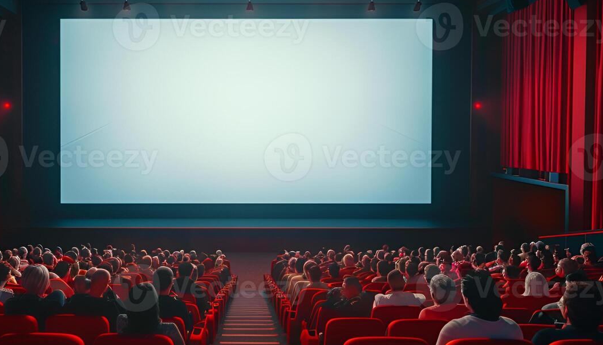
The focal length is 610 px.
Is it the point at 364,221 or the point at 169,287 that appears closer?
the point at 169,287

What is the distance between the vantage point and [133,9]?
14.8 metres

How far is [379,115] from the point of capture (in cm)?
1554

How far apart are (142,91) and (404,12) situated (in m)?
6.83

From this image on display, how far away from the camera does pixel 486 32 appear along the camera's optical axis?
15.6 meters

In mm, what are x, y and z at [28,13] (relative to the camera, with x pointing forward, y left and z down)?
(14520, 6701, -3896)

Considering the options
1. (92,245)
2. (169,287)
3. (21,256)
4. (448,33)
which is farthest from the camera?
(448,33)

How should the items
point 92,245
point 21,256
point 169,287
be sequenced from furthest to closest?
point 92,245
point 21,256
point 169,287

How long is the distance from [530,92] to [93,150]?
33.9ft

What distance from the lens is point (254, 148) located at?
15254 mm

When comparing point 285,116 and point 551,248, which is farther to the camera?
point 285,116

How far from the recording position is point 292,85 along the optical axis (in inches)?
598

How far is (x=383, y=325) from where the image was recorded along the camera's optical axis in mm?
3664

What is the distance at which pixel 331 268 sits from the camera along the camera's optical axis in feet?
24.1

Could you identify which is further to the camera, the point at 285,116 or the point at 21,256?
the point at 285,116

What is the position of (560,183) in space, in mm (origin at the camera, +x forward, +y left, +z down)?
(12482, -5032, 209)

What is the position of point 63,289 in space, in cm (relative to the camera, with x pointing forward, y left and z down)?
(479, 193, 95)

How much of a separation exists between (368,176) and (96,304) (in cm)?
1238

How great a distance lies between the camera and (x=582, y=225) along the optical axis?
1164cm

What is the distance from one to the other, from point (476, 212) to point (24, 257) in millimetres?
10942

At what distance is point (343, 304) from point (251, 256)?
9662 millimetres

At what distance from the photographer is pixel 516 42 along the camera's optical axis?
48.6 feet

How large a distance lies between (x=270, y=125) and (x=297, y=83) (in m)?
1.25
